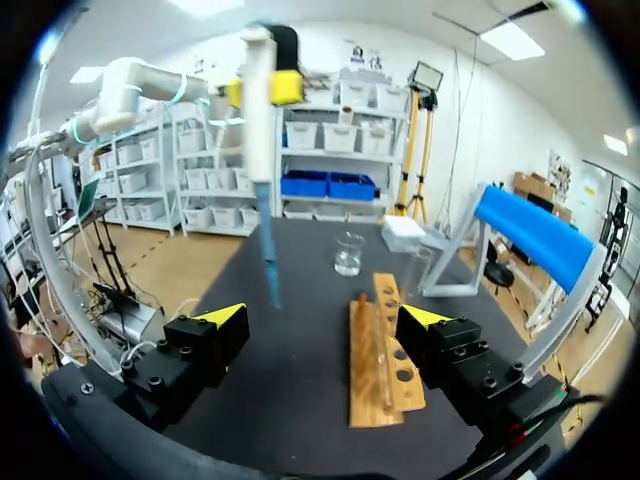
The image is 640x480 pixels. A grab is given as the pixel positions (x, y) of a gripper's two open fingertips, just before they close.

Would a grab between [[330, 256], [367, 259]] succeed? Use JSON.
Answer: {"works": true}

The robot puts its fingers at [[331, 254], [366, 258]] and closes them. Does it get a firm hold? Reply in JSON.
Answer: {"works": true}

